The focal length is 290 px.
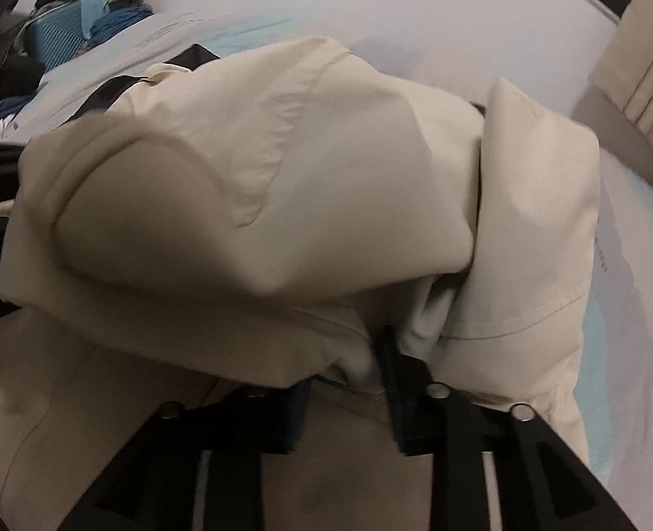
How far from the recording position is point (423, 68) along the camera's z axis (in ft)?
1.378

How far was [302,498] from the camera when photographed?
0.082 metres

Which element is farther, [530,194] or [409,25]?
[409,25]

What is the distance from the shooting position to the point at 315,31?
0.493m

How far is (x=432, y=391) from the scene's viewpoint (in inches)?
2.82

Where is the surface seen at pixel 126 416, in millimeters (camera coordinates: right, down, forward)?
(-83, 61, 86)

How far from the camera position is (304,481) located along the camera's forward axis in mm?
87

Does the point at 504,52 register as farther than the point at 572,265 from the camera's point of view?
Yes

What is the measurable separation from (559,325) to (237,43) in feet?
2.061

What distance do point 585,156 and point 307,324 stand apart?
0.153 meters

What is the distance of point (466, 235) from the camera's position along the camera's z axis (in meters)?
0.095

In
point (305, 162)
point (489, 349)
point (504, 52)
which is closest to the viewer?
point (305, 162)

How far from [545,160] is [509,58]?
67.1cm

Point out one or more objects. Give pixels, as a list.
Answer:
- teal suitcase [63,32]

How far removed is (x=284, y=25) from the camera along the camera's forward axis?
0.514m

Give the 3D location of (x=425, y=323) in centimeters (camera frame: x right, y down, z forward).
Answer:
(3.5, 2.0, 9.7)

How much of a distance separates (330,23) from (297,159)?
767 mm

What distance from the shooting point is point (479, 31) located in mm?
445
